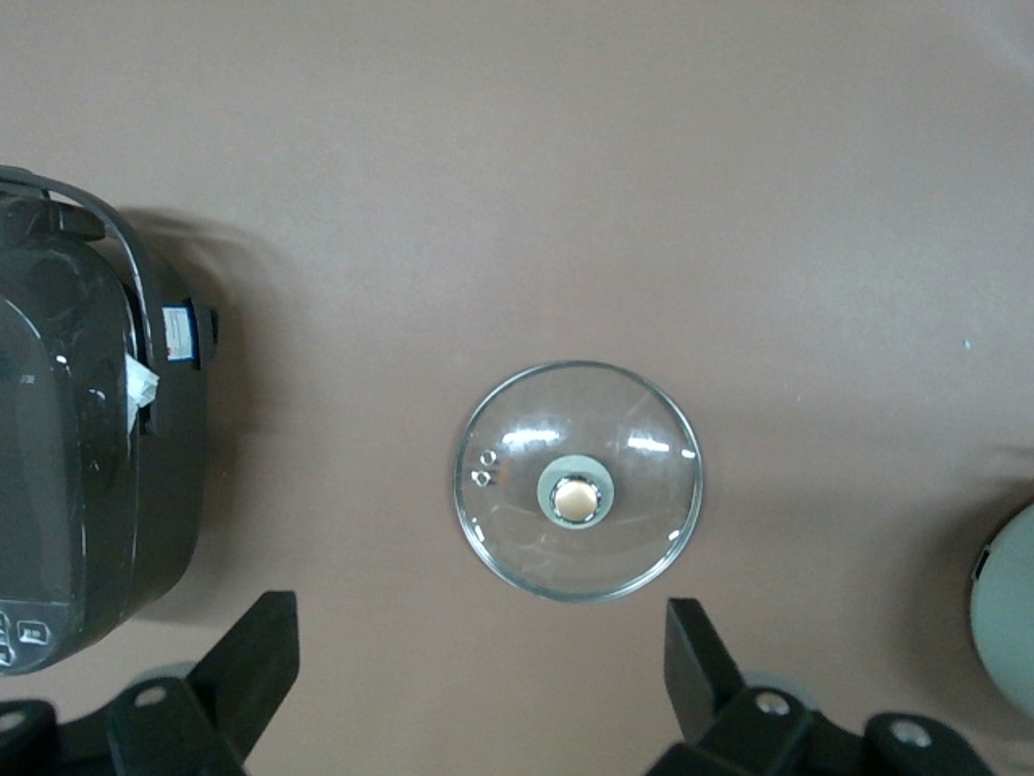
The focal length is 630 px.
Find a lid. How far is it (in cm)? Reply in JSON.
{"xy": [579, 484], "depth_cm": 55.5}
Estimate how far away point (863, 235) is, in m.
0.573
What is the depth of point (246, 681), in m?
0.122
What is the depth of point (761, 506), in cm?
60.7
